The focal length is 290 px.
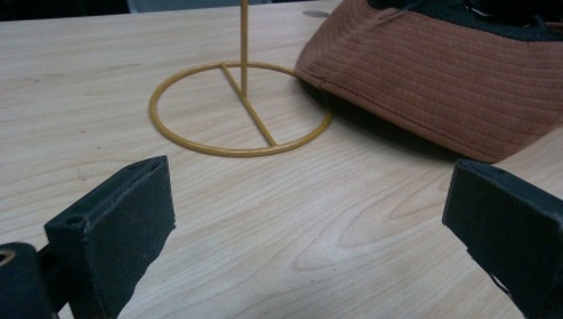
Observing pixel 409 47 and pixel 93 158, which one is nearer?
pixel 93 158

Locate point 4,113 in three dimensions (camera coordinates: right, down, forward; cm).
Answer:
(-21.9, -3.7, 22.7)

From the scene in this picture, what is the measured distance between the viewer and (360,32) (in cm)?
24.3

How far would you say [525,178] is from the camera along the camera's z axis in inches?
8.15

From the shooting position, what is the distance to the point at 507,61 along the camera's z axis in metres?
0.201

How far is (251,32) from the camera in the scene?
1.370 ft

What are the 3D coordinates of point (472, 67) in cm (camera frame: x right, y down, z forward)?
(13.5, -6.6, 20.3)

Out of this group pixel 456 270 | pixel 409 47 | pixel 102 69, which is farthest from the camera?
pixel 102 69

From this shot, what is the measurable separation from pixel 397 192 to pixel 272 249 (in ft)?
0.304

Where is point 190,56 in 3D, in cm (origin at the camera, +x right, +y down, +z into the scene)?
(-10.7, -12.1, 33.6)

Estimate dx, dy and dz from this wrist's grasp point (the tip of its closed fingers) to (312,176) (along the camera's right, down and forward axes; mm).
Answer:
(11, 3, 81)

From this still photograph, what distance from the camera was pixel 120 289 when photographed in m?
0.066

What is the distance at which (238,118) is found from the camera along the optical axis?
24.2cm

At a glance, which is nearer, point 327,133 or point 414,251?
point 414,251

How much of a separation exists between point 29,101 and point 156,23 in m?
0.238

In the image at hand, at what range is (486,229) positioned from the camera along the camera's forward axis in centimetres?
7.6

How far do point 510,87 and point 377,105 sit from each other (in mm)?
90

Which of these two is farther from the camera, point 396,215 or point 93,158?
point 93,158

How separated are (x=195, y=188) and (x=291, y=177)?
61 mm

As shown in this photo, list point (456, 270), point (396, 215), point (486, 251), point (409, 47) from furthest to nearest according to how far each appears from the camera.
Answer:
point (409, 47) > point (396, 215) > point (456, 270) > point (486, 251)

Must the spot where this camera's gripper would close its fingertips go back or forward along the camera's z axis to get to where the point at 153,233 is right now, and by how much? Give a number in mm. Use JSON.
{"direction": "back", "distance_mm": 34}

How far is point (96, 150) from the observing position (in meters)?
0.199

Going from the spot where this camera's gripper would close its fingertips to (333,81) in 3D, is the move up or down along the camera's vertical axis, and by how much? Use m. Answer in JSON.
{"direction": "up", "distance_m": 0.070}

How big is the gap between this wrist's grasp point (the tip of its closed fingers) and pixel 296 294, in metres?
0.057

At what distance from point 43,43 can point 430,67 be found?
0.418 meters

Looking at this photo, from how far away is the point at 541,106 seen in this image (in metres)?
0.196
